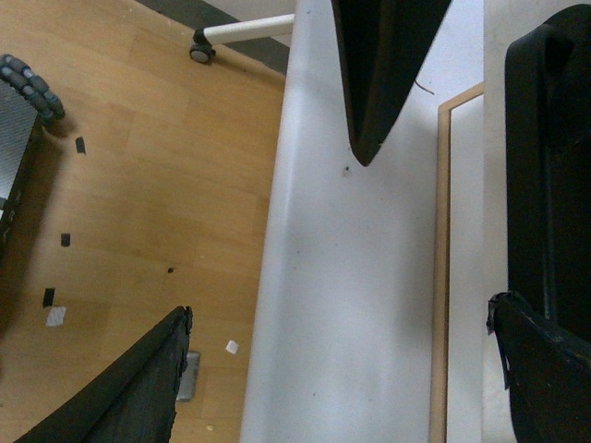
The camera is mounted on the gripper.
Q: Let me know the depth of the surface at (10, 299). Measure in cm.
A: 78.2
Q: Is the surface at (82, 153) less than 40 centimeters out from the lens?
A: no
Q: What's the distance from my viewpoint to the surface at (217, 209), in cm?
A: 98.6
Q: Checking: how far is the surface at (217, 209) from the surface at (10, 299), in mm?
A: 494
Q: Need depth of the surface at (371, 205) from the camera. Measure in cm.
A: 30.7
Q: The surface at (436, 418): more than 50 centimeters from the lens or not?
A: no
